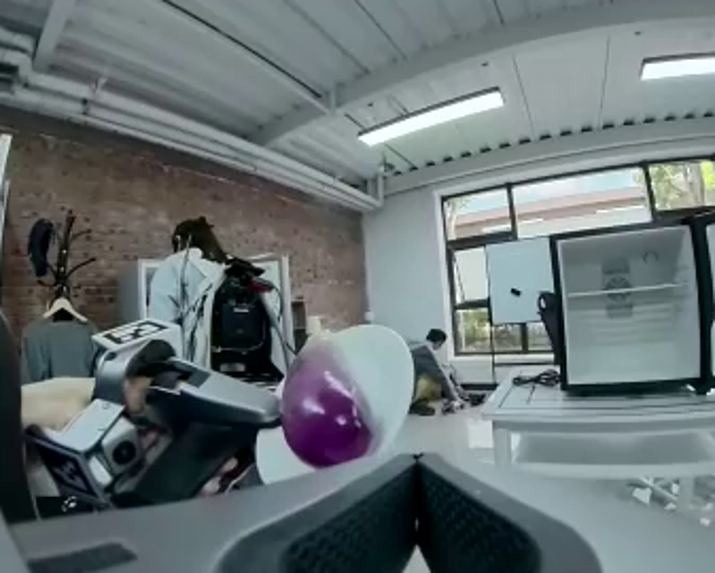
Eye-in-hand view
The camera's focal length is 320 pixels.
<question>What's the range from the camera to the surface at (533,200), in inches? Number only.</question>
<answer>137.6</answer>
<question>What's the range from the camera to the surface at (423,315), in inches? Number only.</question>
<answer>159.3</answer>
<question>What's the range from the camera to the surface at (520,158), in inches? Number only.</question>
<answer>130.4</answer>
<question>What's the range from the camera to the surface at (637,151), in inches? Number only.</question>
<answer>102.7</answer>
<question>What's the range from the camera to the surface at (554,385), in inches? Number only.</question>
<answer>35.3</answer>
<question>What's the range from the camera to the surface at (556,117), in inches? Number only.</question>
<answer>106.0</answer>
